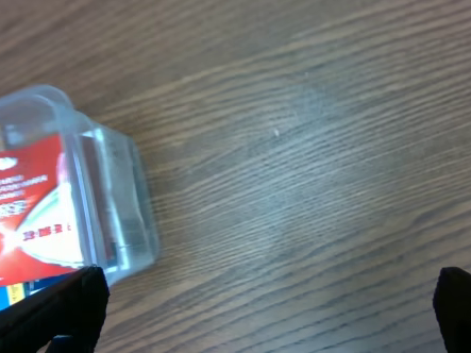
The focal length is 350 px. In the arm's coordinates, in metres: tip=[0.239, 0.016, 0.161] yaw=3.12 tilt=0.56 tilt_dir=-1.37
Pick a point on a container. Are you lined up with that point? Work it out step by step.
Container: pixel (43, 161)
Where the gripper would land: (297, 232)
Error right in the picture: about -0.160 m
Error up in the picture: about 0.048 m
Picture right, in the arm's axes = (cos(yaw), sin(yaw)) = (cos(3.12), sin(3.12)) = (-1.000, 0.022)
Picture up, in the arm's axes = (-sin(yaw), cos(yaw)) = (-0.022, -1.000)
Move = error right * picture right + error up * picture up = -0.160 * (-1.000, 0.022) + 0.048 * (-0.022, -1.000) = (0.159, -0.052) m
Goal = tip + move = (0.239, 0.016) + (0.159, -0.052) = (0.398, -0.036) m
Distance to move = sqrt(0.159^2 + (-0.052)^2) = 0.167 m
Lined up (within 0.02 m)? 0.167 >= 0.02, so no
